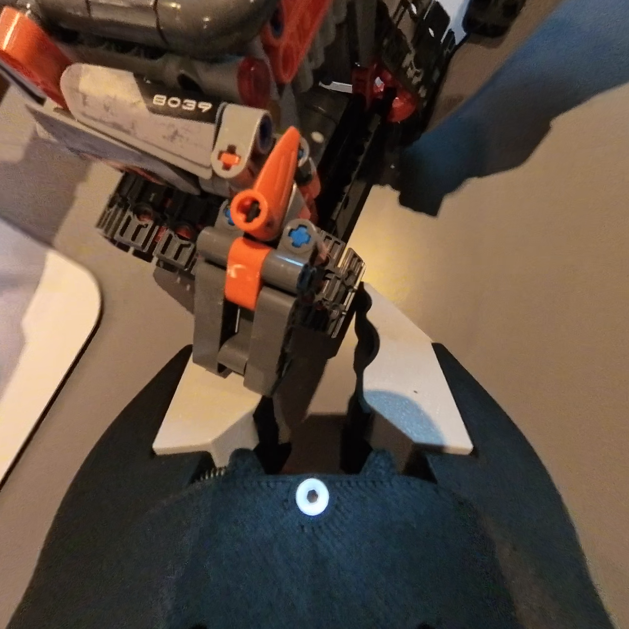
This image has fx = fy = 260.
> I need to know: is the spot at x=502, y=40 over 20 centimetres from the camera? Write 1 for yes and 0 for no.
0
